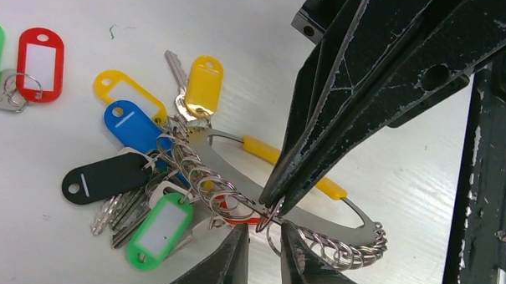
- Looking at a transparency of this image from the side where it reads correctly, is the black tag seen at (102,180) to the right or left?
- left
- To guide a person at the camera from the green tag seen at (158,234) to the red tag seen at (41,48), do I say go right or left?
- left
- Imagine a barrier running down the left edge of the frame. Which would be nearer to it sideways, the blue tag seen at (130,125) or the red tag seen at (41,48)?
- the red tag
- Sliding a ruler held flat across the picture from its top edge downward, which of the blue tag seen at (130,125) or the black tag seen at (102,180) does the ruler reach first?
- the blue tag
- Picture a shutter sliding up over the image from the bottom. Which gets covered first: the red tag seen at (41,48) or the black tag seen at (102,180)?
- the black tag
